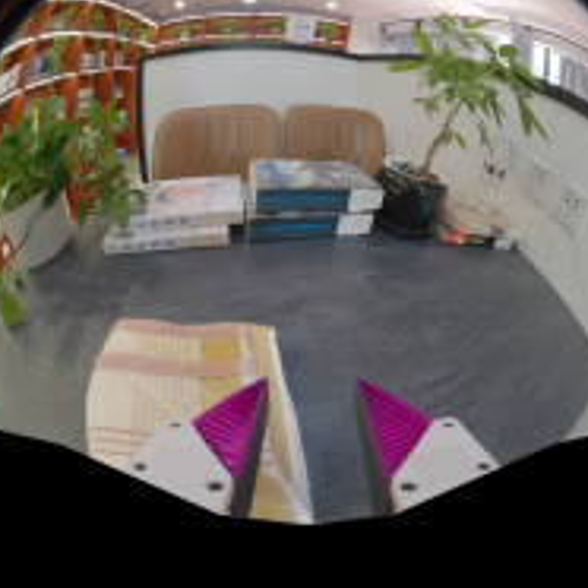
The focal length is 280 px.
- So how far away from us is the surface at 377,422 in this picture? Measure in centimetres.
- Close to 11.0 centimetres.
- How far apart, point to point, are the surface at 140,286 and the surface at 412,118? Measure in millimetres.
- Straight line: 1046 millimetres.
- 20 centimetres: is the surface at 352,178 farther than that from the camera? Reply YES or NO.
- YES.
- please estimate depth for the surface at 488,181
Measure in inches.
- Looks like 17.7 inches.
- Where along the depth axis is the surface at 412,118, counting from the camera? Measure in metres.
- 0.823 metres or so.
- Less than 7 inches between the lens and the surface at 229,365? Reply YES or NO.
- NO.
